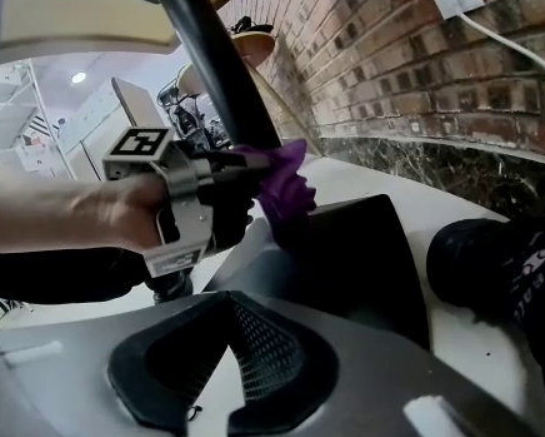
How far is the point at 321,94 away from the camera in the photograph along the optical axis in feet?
2.524

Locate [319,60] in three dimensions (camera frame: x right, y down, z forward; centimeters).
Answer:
(21.6, -61.9, 62.3)

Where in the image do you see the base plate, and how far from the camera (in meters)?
(359, 252), 0.327 meters

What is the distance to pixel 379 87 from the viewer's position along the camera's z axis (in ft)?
1.485

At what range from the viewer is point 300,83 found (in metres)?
0.886

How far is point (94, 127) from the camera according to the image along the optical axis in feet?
5.225

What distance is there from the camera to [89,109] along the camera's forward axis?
148.1 cm

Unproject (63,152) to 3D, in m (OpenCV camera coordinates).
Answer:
(-1.658, -0.521, 0.890)

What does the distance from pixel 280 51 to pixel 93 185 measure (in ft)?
3.899

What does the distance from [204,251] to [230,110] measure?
0.211 metres

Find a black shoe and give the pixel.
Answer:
[509,252]

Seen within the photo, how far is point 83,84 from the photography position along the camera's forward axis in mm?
2380

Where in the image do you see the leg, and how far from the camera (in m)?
(210, 40), 0.198 m

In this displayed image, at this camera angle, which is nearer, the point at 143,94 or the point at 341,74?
the point at 341,74

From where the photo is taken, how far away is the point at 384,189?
531 millimetres

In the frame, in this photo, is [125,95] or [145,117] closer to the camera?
[125,95]

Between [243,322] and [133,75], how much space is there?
5037 millimetres

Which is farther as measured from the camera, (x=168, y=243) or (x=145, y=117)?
(x=145, y=117)

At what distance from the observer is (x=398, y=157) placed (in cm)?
52.1

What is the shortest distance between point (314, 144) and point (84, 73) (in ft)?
18.096
